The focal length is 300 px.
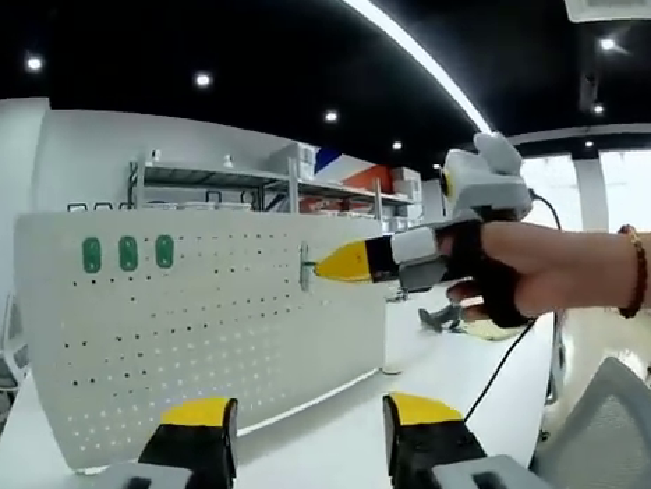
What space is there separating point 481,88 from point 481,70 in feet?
1.398

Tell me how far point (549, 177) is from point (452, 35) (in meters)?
3.802

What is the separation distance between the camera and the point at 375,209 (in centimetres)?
400.0

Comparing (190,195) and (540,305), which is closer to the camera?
(540,305)

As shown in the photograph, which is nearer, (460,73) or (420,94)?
(460,73)

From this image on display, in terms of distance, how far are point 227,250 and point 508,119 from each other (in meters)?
5.075

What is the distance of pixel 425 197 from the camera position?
5.775 meters

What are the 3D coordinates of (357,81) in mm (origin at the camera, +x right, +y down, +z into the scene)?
(408, -1944, 3122)

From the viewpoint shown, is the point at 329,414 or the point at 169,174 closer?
the point at 329,414

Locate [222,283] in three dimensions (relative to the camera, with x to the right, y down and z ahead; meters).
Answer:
(-0.152, 0.057, 0.414)

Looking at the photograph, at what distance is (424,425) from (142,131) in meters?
3.170

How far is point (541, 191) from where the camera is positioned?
448.7 cm

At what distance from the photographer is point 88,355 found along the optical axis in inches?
10.39

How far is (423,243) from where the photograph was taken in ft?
0.628

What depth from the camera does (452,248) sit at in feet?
0.631

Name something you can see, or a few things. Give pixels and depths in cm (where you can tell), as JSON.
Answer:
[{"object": "grey mesh chair", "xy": [611, 435]}, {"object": "small hook", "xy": [305, 268]}, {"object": "white perforated mounting plate", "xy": [200, 337], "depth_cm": 38.2}]

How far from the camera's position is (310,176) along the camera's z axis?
10.621 ft

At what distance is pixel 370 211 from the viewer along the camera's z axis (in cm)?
452.8
